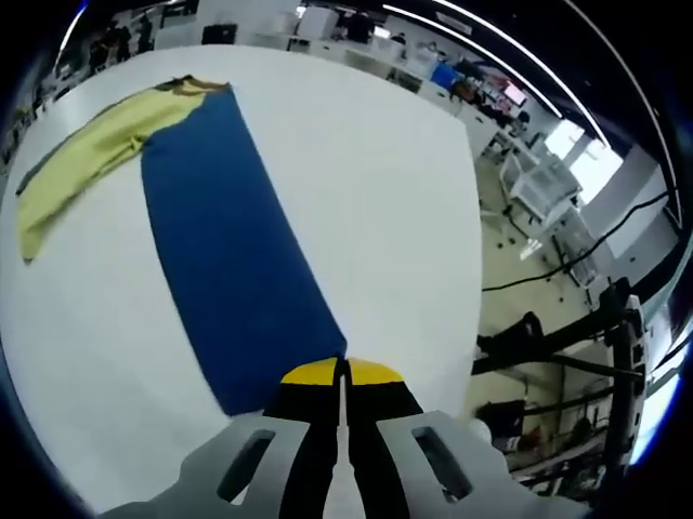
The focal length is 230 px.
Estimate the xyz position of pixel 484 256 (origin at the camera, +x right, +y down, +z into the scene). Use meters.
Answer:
(1.108, -0.027, 1.546)

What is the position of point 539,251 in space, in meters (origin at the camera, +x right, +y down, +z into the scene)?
(2.441, -0.109, 2.058)

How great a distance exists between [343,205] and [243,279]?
0.112 metres

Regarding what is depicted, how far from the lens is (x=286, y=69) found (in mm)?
451

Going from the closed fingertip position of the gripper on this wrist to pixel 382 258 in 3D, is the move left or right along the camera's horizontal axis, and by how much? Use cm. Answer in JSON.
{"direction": "right", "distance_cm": 2.2}

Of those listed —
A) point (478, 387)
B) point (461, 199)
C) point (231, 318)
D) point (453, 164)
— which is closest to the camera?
point (231, 318)

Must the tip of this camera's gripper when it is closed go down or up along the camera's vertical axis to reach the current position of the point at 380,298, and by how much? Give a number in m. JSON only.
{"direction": "up", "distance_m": 0.027}

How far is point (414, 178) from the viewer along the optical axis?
27.4cm

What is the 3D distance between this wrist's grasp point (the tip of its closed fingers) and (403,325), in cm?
4.5

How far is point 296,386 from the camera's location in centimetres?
7.9

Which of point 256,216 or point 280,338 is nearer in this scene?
point 280,338

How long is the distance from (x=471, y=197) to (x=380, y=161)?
159 millimetres

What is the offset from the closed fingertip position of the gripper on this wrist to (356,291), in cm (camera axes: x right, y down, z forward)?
(-0.1, -3.3, 3.4)

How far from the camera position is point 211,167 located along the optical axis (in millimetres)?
182

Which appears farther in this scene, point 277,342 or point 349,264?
point 349,264

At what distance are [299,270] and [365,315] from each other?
54mm

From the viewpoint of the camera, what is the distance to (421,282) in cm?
18.4

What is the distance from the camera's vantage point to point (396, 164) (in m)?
0.281

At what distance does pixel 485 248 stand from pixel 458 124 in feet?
4.286

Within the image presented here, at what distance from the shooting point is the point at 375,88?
535 mm

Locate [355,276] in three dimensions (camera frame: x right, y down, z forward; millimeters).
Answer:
(10, 12, 168)

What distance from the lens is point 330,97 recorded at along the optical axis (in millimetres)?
372

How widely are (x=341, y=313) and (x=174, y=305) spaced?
11.1 centimetres

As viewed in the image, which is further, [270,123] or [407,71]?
[407,71]

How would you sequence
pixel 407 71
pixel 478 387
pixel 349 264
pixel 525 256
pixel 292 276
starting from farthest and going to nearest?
pixel 525 256 > pixel 407 71 > pixel 478 387 > pixel 349 264 > pixel 292 276

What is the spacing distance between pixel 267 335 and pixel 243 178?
140 millimetres

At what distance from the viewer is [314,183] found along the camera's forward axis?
211mm
